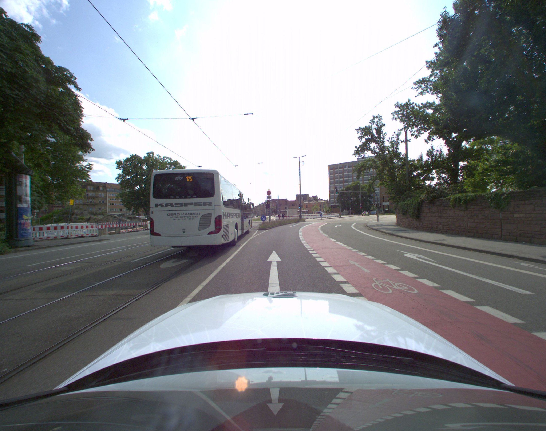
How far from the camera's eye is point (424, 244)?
10407 millimetres

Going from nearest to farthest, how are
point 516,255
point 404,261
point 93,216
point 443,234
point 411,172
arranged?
point 404,261, point 516,255, point 443,234, point 411,172, point 93,216

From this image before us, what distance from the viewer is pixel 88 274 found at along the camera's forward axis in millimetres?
5454

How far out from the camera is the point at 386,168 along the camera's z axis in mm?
28655

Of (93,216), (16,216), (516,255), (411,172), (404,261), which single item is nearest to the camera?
(404,261)

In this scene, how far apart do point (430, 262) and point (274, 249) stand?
556 cm

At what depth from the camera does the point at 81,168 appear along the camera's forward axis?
2827cm

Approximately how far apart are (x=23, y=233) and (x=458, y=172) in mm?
38622

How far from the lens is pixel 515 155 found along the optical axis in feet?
36.1

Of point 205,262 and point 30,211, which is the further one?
point 30,211

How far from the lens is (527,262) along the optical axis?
6.44m

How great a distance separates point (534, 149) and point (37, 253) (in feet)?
82.6

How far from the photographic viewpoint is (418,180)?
2595 cm

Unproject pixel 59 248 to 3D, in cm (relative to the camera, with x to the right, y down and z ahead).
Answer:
(-1182, 185, 1112)

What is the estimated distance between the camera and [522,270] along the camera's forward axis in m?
5.51

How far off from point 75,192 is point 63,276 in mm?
36736

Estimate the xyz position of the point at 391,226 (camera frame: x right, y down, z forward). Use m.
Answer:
(12.39, 1.29, 22.02)

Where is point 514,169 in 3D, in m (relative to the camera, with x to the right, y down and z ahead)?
(13.19, -2.43, 11.31)

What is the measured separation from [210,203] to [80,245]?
36.7 feet

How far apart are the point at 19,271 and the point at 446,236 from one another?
1900 cm

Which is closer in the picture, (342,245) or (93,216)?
(342,245)

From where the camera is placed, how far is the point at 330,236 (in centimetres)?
1438

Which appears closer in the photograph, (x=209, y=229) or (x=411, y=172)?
(x=209, y=229)
